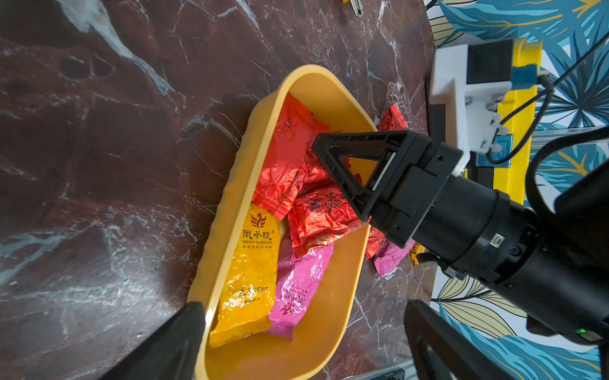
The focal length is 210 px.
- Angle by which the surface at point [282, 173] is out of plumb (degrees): 61°
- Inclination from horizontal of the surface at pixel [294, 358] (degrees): 83°
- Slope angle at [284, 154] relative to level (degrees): 25°
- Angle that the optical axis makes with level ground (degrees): 46°
